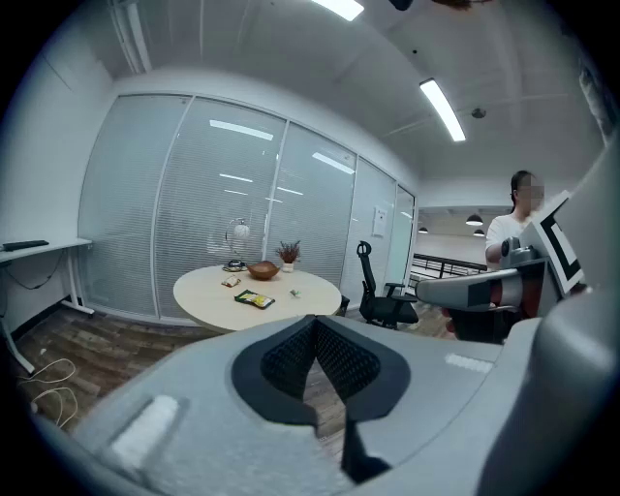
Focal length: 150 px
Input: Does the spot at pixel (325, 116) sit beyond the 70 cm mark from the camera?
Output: Yes
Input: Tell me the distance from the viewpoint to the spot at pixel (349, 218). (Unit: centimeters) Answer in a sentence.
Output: Seen from the camera, the spot at pixel (349, 218) lies at a depth of 194 cm.
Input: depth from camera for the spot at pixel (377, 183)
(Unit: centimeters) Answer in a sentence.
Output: Seen from the camera, the spot at pixel (377, 183) lies at a depth of 218 cm.
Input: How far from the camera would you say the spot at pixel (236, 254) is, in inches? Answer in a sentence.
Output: The spot at pixel (236, 254) has a depth from the camera of 53 in.
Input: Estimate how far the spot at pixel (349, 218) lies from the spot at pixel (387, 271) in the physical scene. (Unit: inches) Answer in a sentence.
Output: Taking depth into account, the spot at pixel (387, 271) and the spot at pixel (349, 218) are 55 in apart.
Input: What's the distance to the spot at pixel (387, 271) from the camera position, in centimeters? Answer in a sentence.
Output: Seen from the camera, the spot at pixel (387, 271) lies at a depth of 257 cm.
